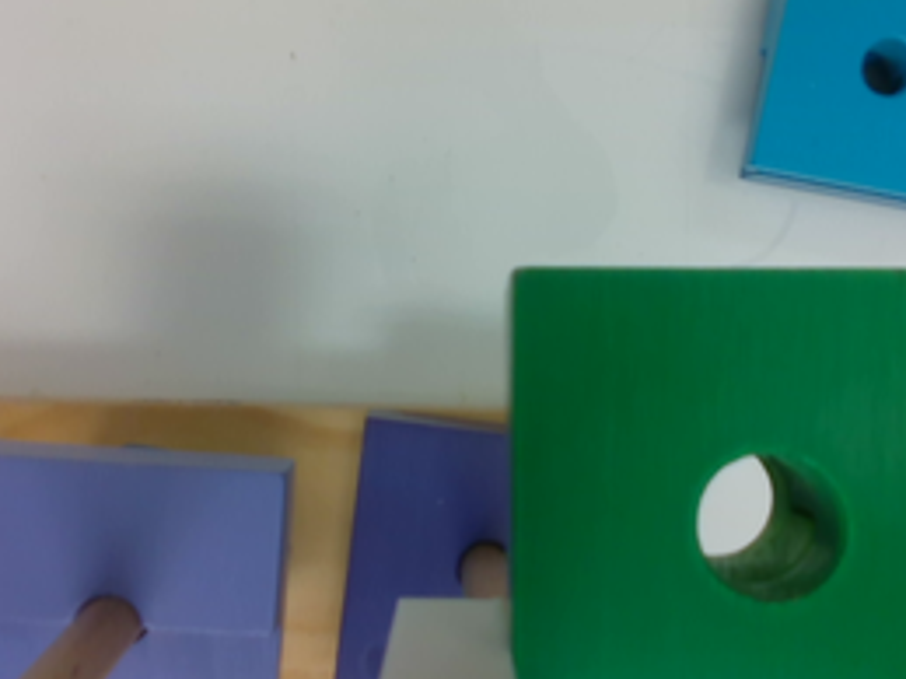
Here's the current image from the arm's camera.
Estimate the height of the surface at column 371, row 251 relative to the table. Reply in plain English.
The surface at column 371, row 251 is 0.000 metres above the table.
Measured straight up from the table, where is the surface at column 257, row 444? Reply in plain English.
Measured up from the table, the surface at column 257, row 444 is at 0.019 metres.
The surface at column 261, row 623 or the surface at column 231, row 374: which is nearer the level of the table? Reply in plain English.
Of the surface at column 261, row 623 and the surface at column 231, row 374, the surface at column 231, row 374 is lower.
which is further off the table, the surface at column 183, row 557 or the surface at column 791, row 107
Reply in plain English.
The one that's higher is the surface at column 183, row 557.
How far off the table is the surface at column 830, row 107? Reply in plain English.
Relative to the table, the height of the surface at column 830, row 107 is 0.021 metres.
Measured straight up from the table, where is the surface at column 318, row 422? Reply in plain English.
Measured up from the table, the surface at column 318, row 422 is at 0.019 metres.
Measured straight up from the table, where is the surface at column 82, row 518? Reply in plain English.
The surface at column 82, row 518 is 0.088 metres above the table.
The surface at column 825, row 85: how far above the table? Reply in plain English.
The surface at column 825, row 85 is 0.022 metres above the table.
